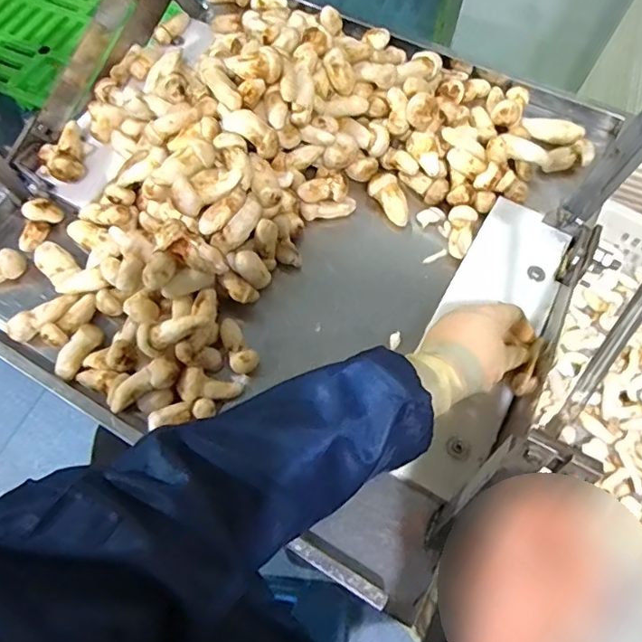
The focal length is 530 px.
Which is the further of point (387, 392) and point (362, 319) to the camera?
point (362, 319)

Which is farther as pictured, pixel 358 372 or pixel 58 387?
pixel 58 387

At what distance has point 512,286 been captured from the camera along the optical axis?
0.551 m

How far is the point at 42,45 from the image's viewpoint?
5.023ft

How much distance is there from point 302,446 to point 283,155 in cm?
33.5

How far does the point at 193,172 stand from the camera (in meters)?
0.512

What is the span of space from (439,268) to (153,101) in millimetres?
369

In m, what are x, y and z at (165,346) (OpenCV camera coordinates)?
(-0.148, 0.024, 0.502)

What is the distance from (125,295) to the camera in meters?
0.546

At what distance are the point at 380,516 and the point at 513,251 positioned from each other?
0.296 meters

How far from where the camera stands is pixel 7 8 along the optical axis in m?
1.486

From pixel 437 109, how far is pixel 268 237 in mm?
235

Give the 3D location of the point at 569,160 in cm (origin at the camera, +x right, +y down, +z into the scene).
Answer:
(27.8, -18.1, 59.8)

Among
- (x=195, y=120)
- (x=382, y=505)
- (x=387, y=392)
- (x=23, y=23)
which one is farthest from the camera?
(x=23, y=23)

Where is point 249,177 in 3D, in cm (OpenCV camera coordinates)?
(-7.2, -14.3, 51.7)

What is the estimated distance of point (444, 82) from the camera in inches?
24.55

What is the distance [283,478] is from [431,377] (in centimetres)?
14.2

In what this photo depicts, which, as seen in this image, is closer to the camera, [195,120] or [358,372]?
[358,372]

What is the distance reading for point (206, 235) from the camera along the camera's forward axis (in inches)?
20.60

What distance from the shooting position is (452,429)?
0.499 m

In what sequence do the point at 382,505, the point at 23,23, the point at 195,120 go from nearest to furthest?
the point at 382,505, the point at 195,120, the point at 23,23

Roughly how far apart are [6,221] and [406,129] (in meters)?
0.477

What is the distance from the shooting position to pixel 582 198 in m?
0.550
